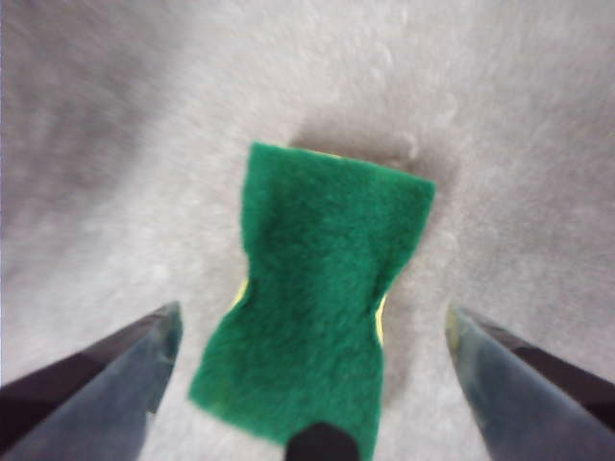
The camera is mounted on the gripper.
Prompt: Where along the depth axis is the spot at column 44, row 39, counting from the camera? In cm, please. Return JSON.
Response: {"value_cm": 20.0}

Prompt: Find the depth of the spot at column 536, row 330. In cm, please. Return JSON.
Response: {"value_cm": 17.0}

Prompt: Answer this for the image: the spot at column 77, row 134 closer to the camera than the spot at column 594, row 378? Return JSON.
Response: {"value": false}

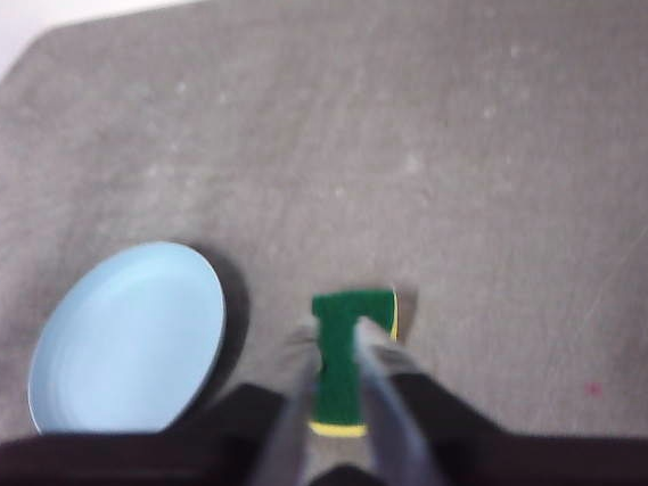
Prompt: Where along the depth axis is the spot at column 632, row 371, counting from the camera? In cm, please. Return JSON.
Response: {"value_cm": 32.8}

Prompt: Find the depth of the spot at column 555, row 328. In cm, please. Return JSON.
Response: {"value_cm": 35.9}

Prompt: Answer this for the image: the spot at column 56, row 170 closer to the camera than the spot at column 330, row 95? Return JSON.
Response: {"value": false}

